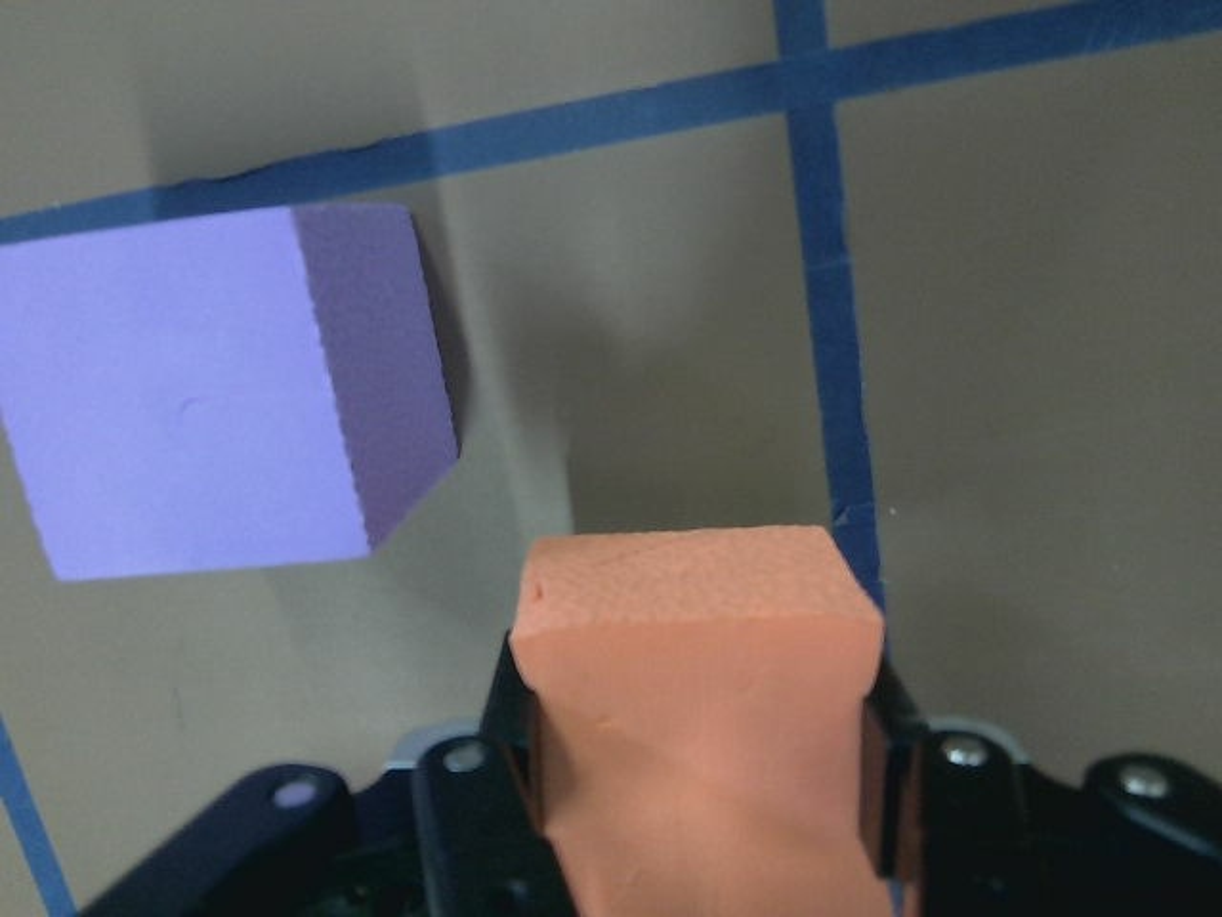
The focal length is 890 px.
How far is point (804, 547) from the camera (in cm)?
15.6
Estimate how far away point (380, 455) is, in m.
0.164
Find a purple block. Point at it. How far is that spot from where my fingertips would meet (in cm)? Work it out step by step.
Where the fingertips would meet: at (691, 672), depth ≈ 15.9 cm
Purple block: at (222, 386), depth ≈ 14.9 cm
Ahead = object depth - fingertip depth = 14.9 - 15.9 = -1.0 cm
Right of the fingertips ≈ -7.9 cm
Down from the fingertips ≈ -5.0 cm
Total distance = sqrt(ahead^2 + right^2 + down^2) = sqrt((-1.0)^2 + (-7.9)^2 + (-5.0)^2) = 9.4 cm
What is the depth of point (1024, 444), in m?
0.197
